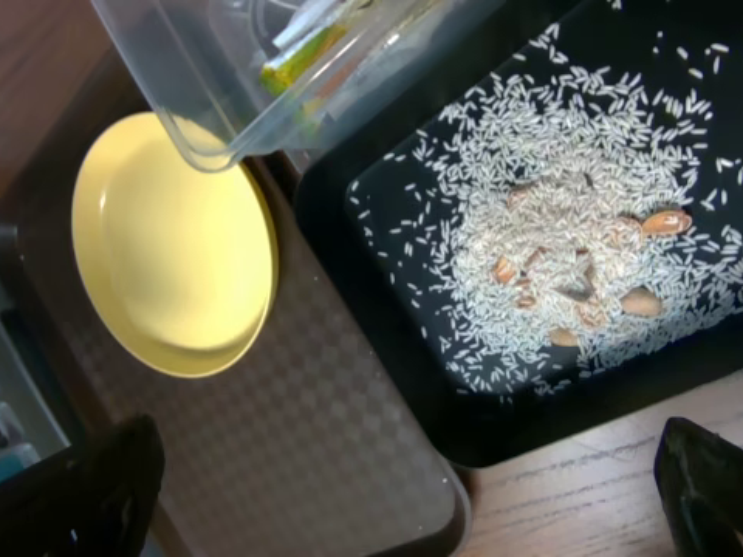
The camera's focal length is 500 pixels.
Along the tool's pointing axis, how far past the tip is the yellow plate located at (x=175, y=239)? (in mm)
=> 270 millimetres
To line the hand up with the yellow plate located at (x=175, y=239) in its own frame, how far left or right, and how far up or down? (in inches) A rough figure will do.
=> left: 7 inches and down: 2 inches
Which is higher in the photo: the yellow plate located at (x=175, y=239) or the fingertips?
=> the yellow plate located at (x=175, y=239)
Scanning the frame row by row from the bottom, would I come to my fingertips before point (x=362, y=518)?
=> no
